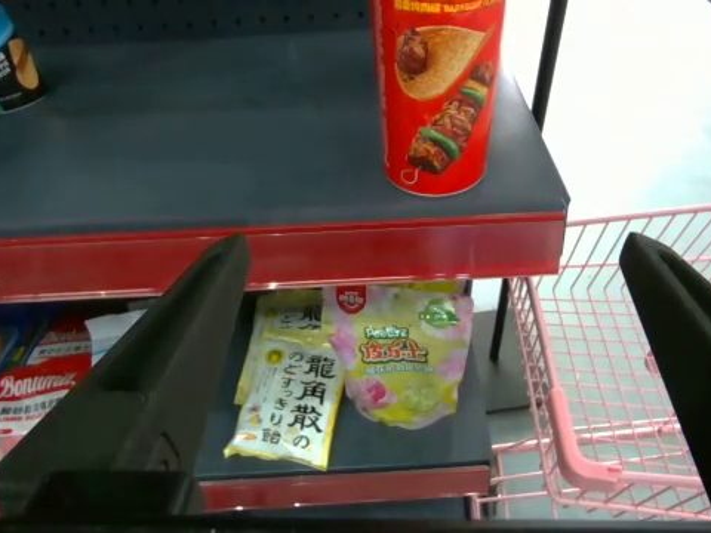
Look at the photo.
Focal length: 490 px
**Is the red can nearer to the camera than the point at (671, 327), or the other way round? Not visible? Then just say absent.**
the point at (671, 327)

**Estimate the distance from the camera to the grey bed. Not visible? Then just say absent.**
absent

